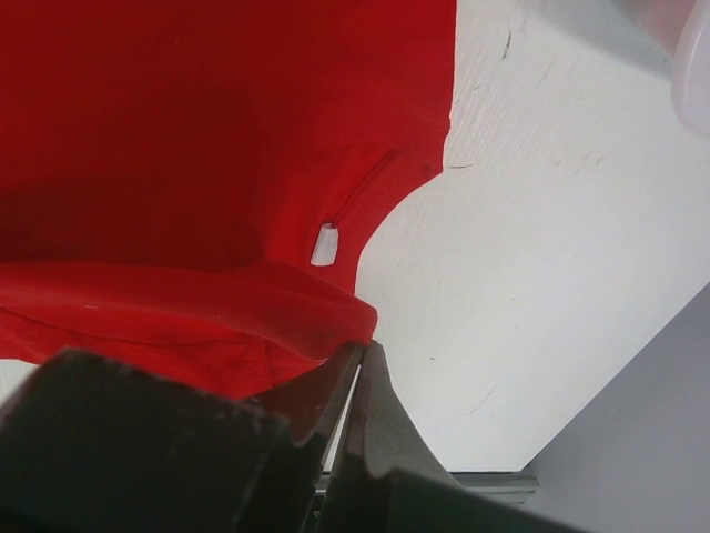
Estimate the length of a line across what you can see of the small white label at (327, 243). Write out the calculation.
Actual size ≈ 2.3 cm
Endpoints: (320, 266), (333, 225)
Size in the image = √((333 - 320)² + (266 - 225)²) = 43 px
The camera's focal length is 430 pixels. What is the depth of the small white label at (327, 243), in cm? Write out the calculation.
Distance from the camera = focal length · actual size / size in the image = 430 · 2.3 / 43 = 23.0 cm
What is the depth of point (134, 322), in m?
0.24
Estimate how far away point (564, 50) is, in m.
0.20
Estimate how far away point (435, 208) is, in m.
0.24
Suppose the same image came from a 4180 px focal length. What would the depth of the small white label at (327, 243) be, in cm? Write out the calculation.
Distance from the camera = focal length · actual size / size in the image = 4180 · 2.3 / 43 = 223.6 cm
